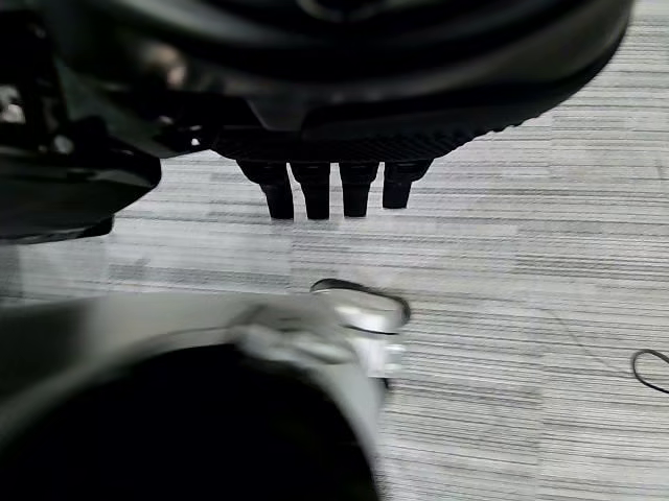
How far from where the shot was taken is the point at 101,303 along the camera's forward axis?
108mm

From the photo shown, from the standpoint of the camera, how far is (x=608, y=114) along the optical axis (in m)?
0.538

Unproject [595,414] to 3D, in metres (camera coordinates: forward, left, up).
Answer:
(0.538, -0.454, -0.270)

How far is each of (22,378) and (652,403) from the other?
79.4 centimetres

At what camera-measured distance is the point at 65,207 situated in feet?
0.263

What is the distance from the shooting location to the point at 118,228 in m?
0.691

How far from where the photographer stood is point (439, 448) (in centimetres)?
58.0

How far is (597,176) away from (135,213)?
2.952 ft

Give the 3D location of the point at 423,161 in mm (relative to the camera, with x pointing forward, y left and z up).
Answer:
(89, -26, 28)

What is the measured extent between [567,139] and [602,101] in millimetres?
86

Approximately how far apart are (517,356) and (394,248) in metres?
0.291

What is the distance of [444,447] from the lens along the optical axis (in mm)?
579

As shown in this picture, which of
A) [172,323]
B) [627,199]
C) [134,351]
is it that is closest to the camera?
[134,351]

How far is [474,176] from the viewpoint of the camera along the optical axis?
0.575 metres

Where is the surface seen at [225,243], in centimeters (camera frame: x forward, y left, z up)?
(65.2, 22.4, 3.3)

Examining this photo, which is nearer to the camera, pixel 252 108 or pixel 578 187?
pixel 252 108

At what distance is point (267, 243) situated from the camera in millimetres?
637

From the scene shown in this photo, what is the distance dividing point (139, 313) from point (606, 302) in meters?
0.688

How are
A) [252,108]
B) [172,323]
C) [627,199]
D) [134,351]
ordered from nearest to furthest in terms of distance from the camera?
[252,108]
[134,351]
[172,323]
[627,199]

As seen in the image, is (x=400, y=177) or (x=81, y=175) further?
(x=400, y=177)

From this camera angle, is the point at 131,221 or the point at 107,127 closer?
the point at 107,127

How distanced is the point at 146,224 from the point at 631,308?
93.7 centimetres

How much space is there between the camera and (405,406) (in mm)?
591
